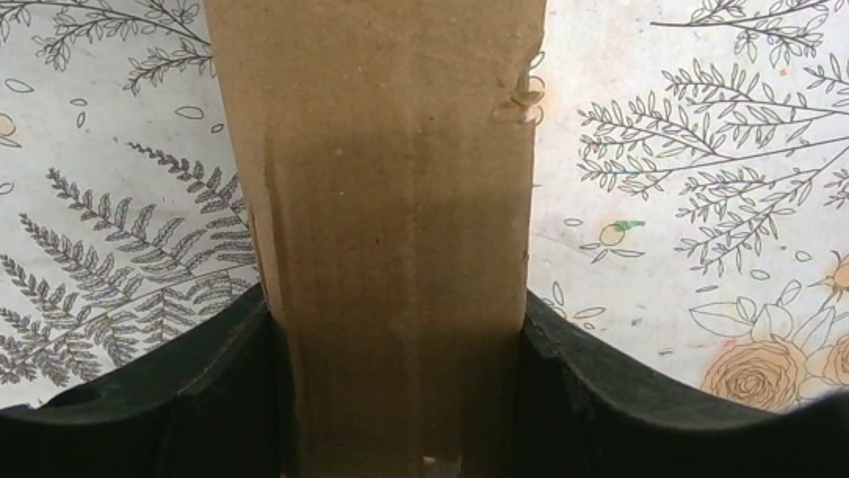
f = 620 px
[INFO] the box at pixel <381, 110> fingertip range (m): 0.06
